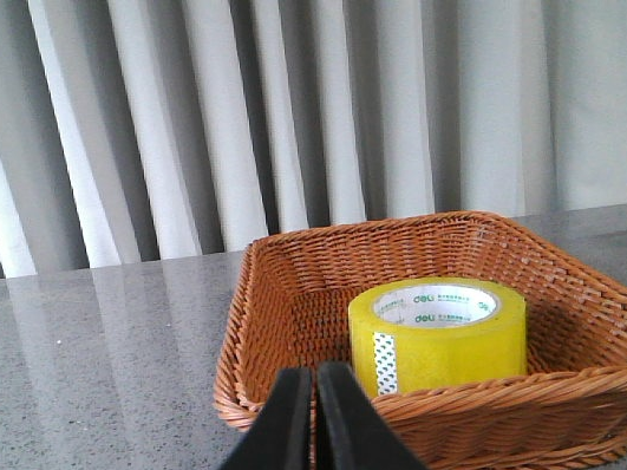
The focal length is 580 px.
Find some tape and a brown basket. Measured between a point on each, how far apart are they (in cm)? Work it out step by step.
Tape: pixel (426, 331), depth ≈ 32.3 cm
Brown basket: pixel (611, 353), depth ≈ 33.5 cm
Offset in the image plane ≈ 10.8 cm
Depth offset = 33.5 - 32.3 = 1.2 cm
Distance = √(offset in the image plane² + depth offset²) = √(10.8² + 1.2²) = 10.9 cm
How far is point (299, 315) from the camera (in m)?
0.504
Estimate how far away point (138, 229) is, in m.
0.785
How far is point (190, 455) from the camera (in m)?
0.344
